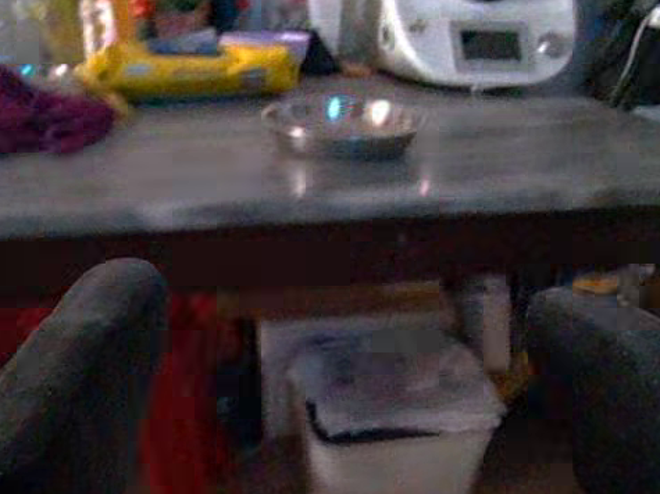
In terms of distance to the camera, between the surface at (610, 319) and the white bin at (389, 432) the larger belongs to the white bin at (389, 432).
By my estimate, the surface at (243, 333) is 106 cm from the camera.
The depth of the surface at (605, 490) is 8 cm.
The direct distance between the surface at (243, 333) and the white bin at (389, 432) works out to 35 cm.
In this image, the depth of the surface at (153, 131) is roughly 57 cm.
The distance of the surface at (361, 444) from the surface at (610, 319) is about 83 cm.
The nearer to the camera, of the surface at (361, 444) and the surface at (385, 222), is the surface at (385, 222).
The surface at (407, 113) appears at a camera distance of 55 cm.
